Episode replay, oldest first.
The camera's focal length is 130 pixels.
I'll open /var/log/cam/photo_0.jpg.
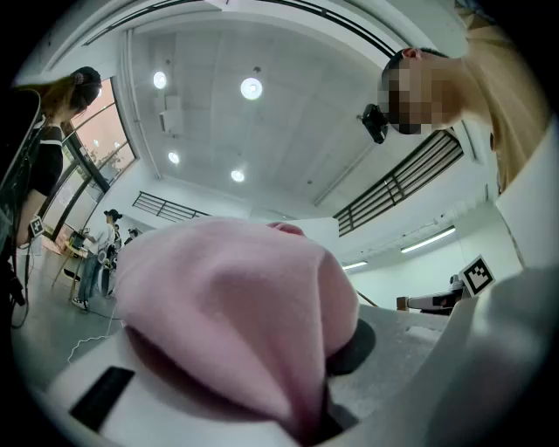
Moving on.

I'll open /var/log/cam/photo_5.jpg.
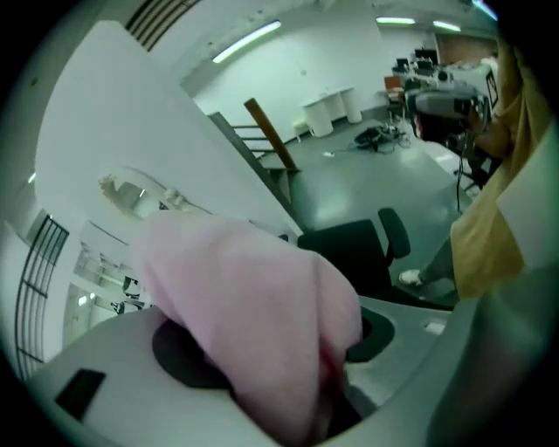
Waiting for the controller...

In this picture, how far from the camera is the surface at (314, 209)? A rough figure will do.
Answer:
About 158 cm
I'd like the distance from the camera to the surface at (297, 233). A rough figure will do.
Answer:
About 101 cm
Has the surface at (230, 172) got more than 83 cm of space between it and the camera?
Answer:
No
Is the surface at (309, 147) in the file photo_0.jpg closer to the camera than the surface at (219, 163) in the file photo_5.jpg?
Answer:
No
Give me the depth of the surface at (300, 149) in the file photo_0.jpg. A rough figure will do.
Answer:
About 419 cm
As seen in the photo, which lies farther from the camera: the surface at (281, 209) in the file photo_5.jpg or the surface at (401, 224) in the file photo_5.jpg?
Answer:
The surface at (281, 209) in the file photo_5.jpg
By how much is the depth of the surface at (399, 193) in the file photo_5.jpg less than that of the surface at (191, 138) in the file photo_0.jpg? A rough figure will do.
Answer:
266 cm
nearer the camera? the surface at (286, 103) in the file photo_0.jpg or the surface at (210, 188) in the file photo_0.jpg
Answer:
The surface at (286, 103) in the file photo_0.jpg
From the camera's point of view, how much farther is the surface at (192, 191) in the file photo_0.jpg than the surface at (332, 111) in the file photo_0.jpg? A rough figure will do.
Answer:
About 196 cm
